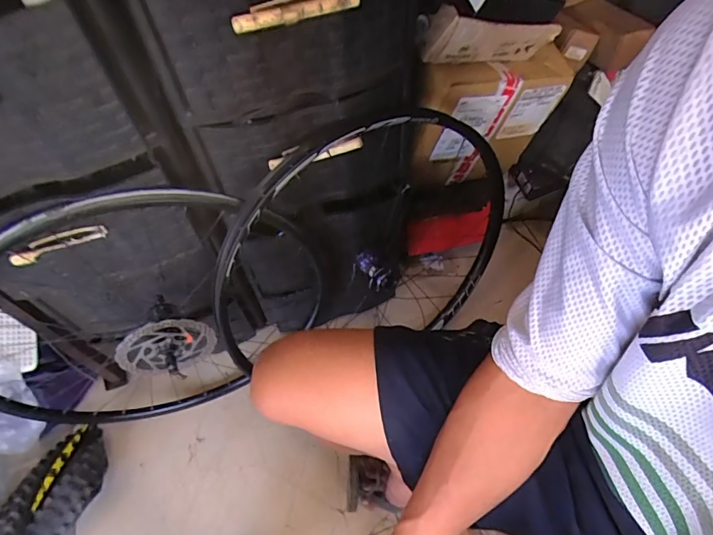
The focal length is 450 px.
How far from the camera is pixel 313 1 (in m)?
0.482

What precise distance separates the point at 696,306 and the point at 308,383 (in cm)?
34.7

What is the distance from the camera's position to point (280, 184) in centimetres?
60.3

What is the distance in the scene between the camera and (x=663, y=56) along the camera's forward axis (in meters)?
0.217

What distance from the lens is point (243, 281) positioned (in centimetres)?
88.7

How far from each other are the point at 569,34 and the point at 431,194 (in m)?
0.398

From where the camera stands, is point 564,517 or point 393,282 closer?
point 564,517

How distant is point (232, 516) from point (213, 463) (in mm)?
112

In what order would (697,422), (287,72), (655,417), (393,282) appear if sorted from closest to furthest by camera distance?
(697,422), (655,417), (287,72), (393,282)

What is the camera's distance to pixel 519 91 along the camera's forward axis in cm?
77.5

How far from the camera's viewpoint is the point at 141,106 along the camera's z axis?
549 mm

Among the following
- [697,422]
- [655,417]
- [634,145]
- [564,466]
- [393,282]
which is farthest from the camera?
[393,282]

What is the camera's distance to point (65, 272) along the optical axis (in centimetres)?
64.0

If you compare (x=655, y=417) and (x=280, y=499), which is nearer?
(x=655, y=417)

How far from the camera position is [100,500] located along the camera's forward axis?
2.975ft

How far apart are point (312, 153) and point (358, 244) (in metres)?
0.264

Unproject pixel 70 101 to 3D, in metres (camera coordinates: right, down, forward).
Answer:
(-0.303, -0.176, 0.479)

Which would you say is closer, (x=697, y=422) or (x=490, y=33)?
(x=697, y=422)

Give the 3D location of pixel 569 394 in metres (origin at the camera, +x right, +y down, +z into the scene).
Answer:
(0.166, 0.099, 0.350)

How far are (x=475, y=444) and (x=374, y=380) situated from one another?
0.387ft

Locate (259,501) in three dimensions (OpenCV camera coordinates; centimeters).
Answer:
(-19.4, 47.0, 90.3)

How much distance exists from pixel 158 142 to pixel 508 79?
1.833 ft

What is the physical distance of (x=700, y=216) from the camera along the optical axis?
0.674ft
